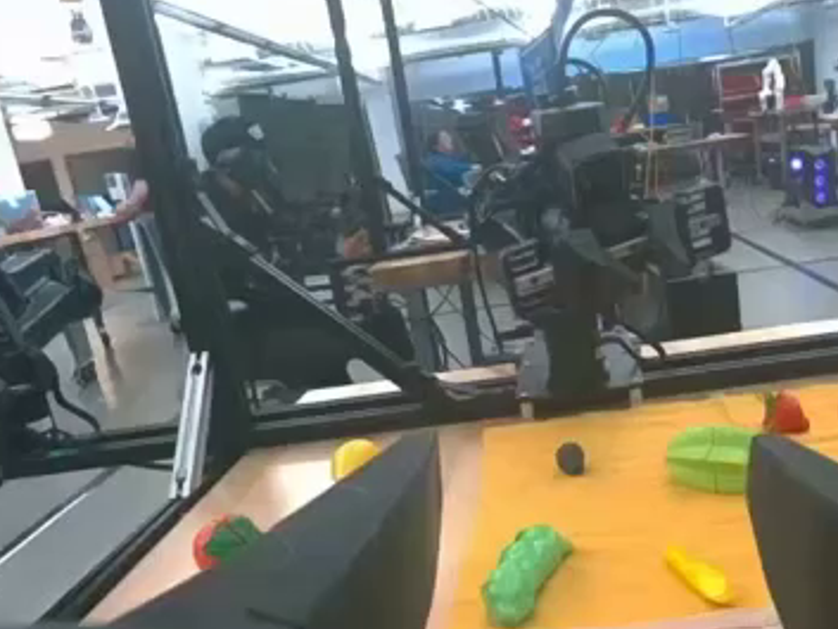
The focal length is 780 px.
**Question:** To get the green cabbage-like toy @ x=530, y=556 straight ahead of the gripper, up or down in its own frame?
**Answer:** Down

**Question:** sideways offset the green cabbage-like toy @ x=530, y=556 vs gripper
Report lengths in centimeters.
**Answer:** Left 1.2 cm

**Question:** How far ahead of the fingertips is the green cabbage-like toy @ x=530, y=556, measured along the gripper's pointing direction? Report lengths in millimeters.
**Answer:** About 290 mm

